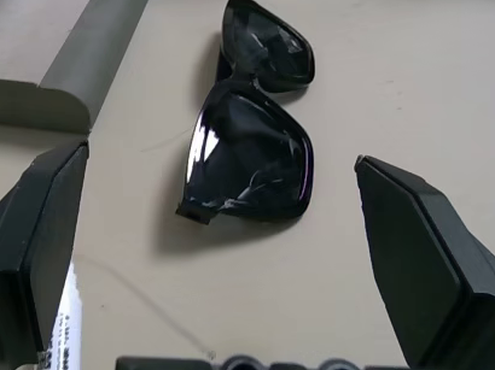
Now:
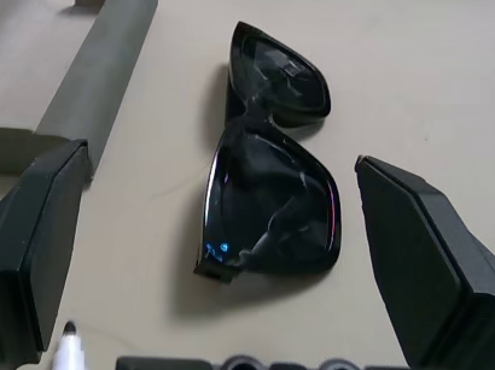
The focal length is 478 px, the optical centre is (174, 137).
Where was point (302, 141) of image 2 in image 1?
[284, 104]
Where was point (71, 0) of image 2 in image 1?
out of view
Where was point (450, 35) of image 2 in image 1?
[435, 13]
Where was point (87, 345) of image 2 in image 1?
[79, 270]
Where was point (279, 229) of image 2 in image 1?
[258, 182]
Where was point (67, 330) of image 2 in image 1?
hidden
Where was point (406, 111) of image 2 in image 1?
[384, 82]
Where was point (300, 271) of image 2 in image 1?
[271, 216]
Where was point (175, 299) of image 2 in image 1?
[160, 236]
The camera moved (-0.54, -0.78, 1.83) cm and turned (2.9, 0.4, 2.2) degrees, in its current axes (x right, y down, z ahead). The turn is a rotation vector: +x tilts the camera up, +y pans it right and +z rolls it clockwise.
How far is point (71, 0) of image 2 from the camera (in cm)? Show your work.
Same point in image 1: out of view, so can't triangulate
Depth by eye ≈ 32.8 cm
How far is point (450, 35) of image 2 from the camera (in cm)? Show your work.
Same point in image 1: (435, 13)
Lens distortion: too large to triangulate
Depth by eye ≈ 26.5 cm
